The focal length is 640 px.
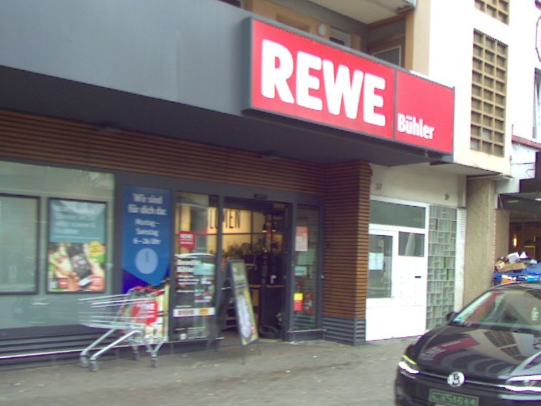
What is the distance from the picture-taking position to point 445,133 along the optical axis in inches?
438

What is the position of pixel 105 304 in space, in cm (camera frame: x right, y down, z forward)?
(-226, 133, 853)

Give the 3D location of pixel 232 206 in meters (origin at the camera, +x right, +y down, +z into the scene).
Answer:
(-0.70, 0.07, 11.47)

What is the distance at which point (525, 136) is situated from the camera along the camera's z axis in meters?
15.2

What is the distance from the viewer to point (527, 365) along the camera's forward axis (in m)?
5.45

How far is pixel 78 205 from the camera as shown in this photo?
8.56m

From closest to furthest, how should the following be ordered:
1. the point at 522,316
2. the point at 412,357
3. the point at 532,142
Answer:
the point at 412,357 < the point at 522,316 < the point at 532,142

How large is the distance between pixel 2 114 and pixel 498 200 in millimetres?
10579

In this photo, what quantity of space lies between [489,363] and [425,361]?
2.17 feet

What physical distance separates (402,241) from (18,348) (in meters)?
8.90

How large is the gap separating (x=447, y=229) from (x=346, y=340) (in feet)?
12.8

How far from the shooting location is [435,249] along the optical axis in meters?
13.7

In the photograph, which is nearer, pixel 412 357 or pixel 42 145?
pixel 412 357

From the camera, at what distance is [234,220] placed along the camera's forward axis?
13775mm

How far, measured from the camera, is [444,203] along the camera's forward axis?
13.8 m

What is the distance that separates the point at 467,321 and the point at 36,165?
5557 mm

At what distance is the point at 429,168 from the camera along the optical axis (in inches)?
528

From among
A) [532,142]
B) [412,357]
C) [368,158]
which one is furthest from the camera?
[532,142]

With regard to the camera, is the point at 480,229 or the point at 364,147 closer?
the point at 364,147

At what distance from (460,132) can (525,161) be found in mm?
2228

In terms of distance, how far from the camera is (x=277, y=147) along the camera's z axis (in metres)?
10.7

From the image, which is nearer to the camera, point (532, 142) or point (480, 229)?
point (480, 229)

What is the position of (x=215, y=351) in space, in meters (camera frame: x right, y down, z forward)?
(-0.85, 2.21, 9.72)
